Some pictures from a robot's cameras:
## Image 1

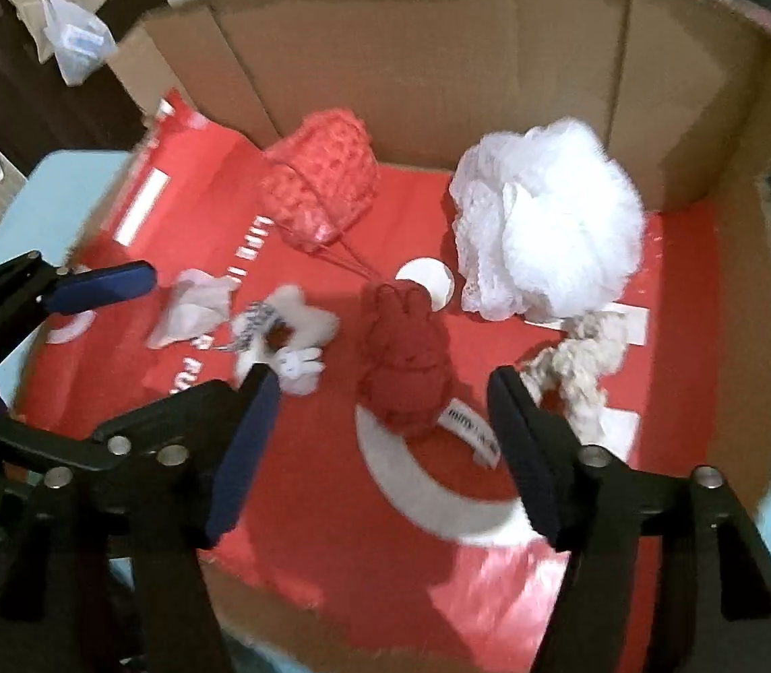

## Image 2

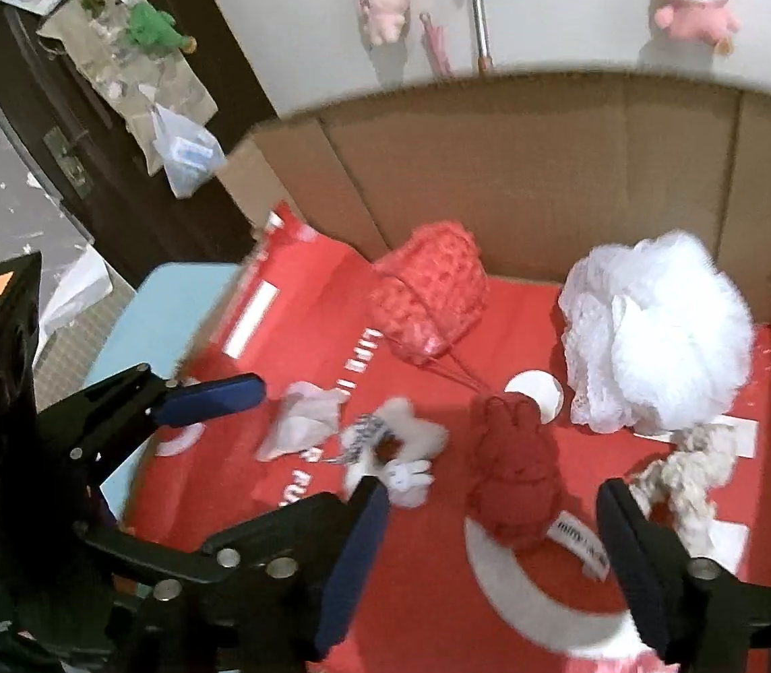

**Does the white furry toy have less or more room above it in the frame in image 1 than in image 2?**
less

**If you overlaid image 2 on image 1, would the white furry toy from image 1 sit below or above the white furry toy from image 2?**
above

